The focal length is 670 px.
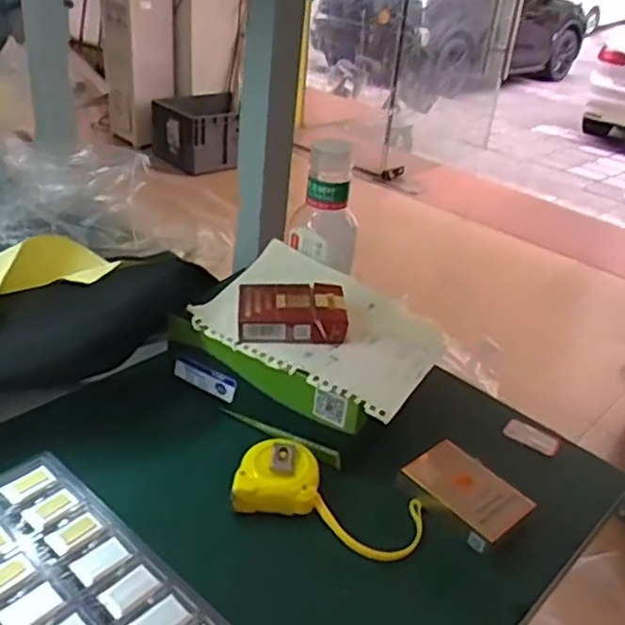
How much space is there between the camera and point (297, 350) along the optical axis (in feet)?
1.765

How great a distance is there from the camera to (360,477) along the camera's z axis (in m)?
0.529

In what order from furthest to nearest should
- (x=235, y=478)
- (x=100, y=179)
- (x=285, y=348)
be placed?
(x=100, y=179) > (x=285, y=348) > (x=235, y=478)

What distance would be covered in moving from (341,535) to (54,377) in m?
0.307

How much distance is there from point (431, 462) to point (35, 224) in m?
0.534

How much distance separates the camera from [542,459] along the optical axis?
22.93 inches

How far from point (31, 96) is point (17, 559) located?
0.726 m

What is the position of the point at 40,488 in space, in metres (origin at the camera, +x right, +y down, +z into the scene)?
(-0.170, 0.111, 0.418)

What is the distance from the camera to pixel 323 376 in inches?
20.25

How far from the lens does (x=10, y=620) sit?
345 mm

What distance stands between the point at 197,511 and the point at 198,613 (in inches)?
5.59

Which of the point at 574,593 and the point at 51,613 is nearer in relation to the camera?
the point at 51,613

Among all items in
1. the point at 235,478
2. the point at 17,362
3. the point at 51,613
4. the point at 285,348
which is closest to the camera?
the point at 51,613

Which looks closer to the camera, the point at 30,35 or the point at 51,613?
the point at 51,613

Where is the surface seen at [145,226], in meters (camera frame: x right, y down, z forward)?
(-0.372, -0.192, 1.482)

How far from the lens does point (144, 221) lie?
4.856 ft

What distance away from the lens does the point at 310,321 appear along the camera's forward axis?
1.775ft

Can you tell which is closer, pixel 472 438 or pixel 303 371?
pixel 303 371

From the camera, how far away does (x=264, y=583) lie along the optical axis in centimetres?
46.5

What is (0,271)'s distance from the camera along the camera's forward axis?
0.589 m

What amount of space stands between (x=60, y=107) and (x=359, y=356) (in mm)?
651

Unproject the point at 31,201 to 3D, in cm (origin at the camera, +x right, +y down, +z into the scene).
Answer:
(-31.1, -12.2, 73.7)

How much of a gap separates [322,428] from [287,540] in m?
0.096
